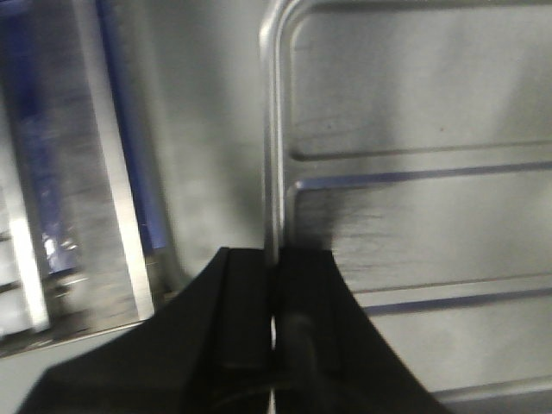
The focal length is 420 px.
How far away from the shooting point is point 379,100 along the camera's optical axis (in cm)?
11.7

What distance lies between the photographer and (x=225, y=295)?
92 millimetres

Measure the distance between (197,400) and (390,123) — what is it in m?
0.087

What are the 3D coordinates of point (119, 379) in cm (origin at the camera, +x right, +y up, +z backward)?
(-1.9, -2.5, -5.7)

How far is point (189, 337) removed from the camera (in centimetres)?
7.0

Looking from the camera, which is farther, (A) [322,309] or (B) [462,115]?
(B) [462,115]

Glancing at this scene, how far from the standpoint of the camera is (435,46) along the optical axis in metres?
0.115

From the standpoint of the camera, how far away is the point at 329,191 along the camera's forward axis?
12.2 cm

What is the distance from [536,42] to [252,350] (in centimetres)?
11.5

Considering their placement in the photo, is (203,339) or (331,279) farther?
(331,279)

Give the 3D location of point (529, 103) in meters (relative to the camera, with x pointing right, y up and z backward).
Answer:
(0.075, 0.024, -0.122)

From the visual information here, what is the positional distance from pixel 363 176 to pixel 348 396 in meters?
0.073

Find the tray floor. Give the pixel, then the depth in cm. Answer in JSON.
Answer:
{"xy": [414, 113], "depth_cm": 11.9}

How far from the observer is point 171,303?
3.24 inches

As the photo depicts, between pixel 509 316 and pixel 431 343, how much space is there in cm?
2.7

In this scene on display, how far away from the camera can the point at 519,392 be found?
5.86 inches

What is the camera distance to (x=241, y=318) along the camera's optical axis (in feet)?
0.278
